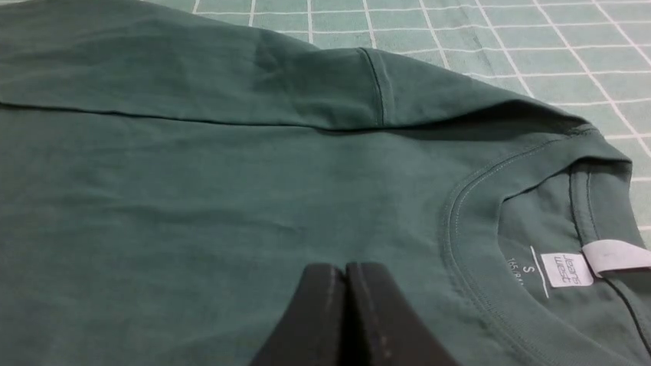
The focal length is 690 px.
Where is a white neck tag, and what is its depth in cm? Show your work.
Pixel: (567, 268)
Opposite edges: (545, 271), (588, 268)
Span in pixels = sqrt((588 - 545)^2 + (271 - 268)^2) = 43 px
True span ≈ 2.0 cm
Distance = focal length * true span / span in pixels = 690 * 2.0 / 43 = 32.1 cm
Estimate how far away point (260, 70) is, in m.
0.467
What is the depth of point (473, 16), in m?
0.555
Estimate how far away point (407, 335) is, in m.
0.089
